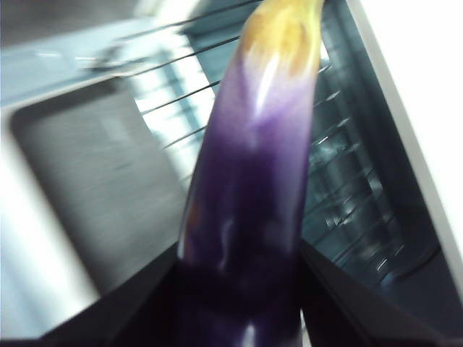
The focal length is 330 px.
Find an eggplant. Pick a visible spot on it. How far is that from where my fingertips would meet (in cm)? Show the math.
Where the fingertips would meet: pixel (239, 250), depth ≈ 12.3 cm
Eggplant: pixel (240, 240), depth ≈ 8.4 cm
Forward = object depth - fingertip depth = 8.4 - 12.3 = -3.9 cm
Right of the fingertips ≈ 0.0 cm
Down from the fingertips ≈ -1.2 cm
Total distance = √(forward² + right² + down²) = √((-3.9)² + 0.0² + (-1.2)²) = 4.1 cm
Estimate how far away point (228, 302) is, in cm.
8.5
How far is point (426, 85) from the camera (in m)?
0.13
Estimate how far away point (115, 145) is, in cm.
25.9
